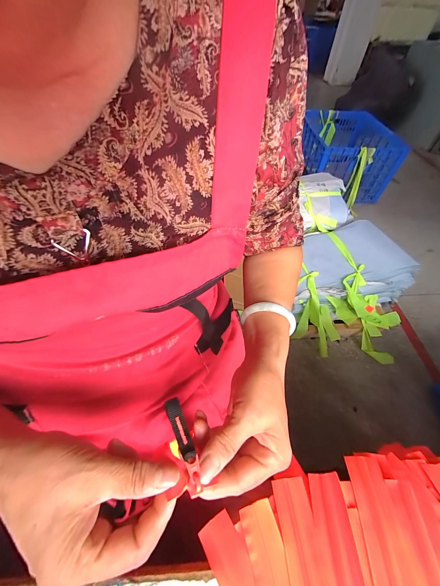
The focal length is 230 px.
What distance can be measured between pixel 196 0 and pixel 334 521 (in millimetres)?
415

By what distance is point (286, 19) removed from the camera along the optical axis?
153 mm

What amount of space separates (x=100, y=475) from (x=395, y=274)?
136.7cm

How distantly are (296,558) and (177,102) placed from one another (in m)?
0.38

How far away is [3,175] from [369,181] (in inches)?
91.27

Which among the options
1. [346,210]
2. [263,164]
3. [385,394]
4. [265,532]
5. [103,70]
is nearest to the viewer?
[103,70]

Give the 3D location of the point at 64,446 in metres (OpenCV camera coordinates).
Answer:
(-0.108, 0.107, 0.158)

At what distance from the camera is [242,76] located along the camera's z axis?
0.499 ft

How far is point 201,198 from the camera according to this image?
187mm

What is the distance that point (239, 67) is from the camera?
15.1 centimetres

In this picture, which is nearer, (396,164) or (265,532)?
(265,532)

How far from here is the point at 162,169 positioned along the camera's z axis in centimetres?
16.5

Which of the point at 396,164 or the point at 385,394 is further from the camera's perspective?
the point at 396,164

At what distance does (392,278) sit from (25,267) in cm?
133.6

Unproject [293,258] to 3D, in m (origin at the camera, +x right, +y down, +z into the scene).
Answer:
(0.111, -0.052, 0.339)

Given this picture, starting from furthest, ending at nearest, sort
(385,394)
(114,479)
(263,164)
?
(385,394) → (263,164) → (114,479)

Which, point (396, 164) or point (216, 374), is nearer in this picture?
point (216, 374)

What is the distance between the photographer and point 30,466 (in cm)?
14.6

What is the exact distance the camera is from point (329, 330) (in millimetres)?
1097

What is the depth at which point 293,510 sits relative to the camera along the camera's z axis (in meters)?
0.23

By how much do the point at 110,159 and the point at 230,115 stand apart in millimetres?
89

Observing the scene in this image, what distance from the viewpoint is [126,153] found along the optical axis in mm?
149

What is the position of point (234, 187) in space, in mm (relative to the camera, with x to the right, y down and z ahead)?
(12, -87, 186)
